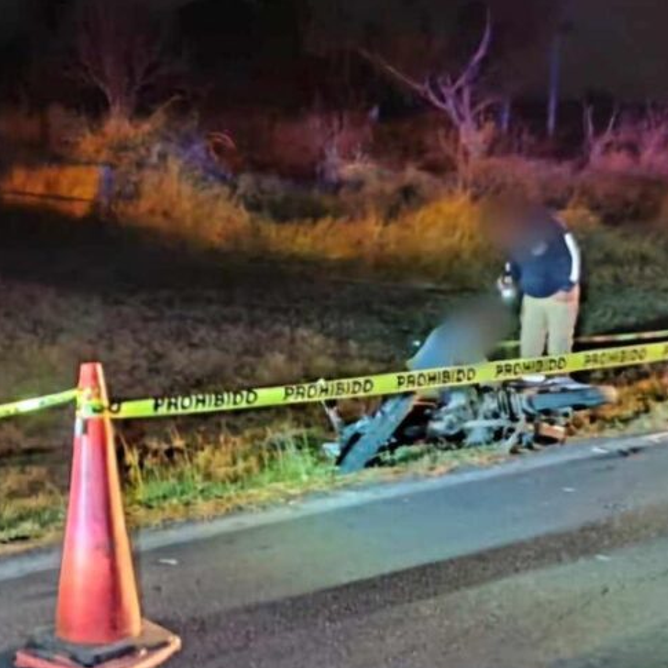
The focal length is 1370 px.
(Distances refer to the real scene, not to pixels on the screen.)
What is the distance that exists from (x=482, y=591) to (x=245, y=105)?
4118 cm

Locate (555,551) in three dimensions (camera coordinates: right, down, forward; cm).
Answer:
(95, 94, 587)

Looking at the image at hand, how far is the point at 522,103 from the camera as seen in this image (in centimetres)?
5809

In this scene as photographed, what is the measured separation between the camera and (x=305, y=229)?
22767mm

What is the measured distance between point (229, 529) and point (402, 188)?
68.8 ft

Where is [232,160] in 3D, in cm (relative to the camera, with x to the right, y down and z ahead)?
(-219, -371, 2958)

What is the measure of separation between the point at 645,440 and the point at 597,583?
2.73m

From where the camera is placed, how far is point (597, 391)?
8.64 meters

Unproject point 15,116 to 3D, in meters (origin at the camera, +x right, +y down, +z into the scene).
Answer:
(-9.34, -6.38, 40.51)

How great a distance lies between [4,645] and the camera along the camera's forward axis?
184 inches

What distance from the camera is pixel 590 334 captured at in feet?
50.8

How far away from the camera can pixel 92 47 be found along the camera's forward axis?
39.6 meters

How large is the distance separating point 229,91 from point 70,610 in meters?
44.9

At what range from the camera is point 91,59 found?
129 feet

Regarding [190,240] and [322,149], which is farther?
[322,149]

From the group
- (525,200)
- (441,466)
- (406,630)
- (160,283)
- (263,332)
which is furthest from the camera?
(160,283)

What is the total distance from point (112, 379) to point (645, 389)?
5.05m

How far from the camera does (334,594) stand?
528 centimetres

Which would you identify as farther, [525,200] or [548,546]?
[525,200]

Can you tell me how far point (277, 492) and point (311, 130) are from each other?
1160 inches

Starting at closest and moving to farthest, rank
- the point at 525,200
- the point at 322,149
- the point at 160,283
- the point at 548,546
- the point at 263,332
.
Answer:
the point at 548,546 → the point at 525,200 → the point at 263,332 → the point at 160,283 → the point at 322,149

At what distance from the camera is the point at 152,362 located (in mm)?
13255

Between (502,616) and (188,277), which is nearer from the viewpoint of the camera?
(502,616)
